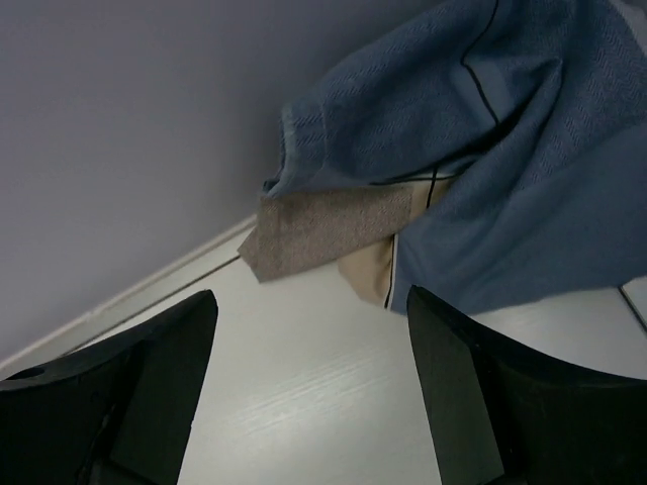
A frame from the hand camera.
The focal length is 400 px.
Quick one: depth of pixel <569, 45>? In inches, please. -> 9.3 inches
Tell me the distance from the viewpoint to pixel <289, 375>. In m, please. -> 0.363 meters
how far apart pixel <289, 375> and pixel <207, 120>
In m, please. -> 0.230 meters
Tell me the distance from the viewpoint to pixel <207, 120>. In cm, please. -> 25.3 centimeters
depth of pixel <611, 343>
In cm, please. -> 28.8 centimeters
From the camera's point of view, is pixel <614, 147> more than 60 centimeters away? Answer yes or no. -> no
